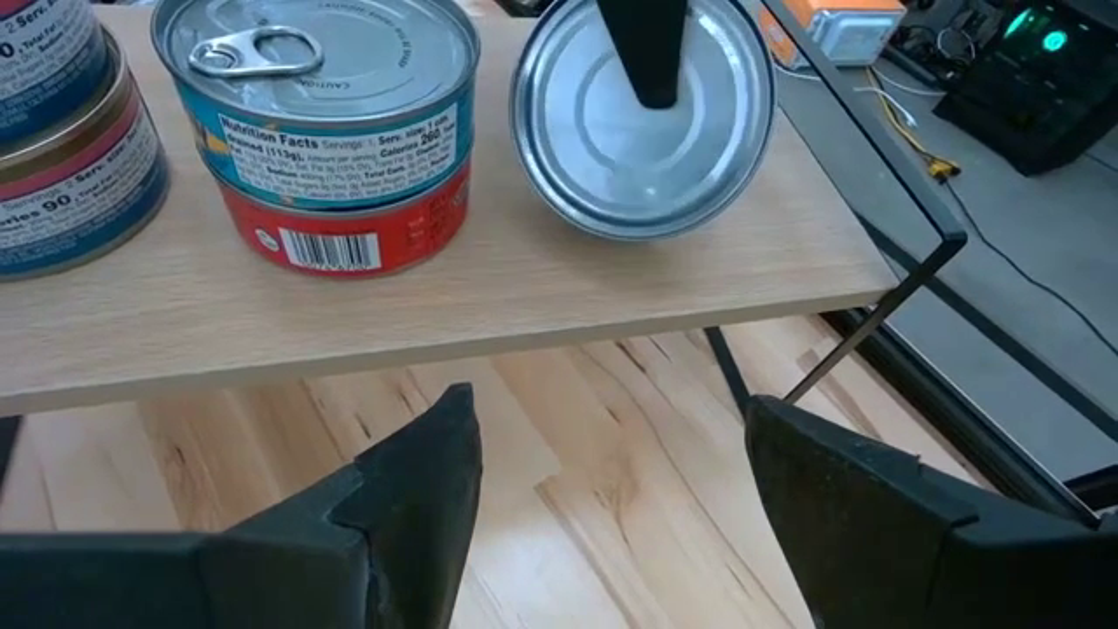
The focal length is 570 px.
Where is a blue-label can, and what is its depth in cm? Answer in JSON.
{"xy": [82, 182], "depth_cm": 15.8}
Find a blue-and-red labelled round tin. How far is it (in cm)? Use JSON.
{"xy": [324, 84], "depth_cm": 15.0}
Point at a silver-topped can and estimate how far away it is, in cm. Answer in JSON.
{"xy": [638, 172], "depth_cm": 19.5}
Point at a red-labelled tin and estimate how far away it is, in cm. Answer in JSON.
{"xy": [358, 243], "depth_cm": 17.1}
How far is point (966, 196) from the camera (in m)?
1.98
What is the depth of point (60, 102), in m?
0.15
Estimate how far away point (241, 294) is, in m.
0.18
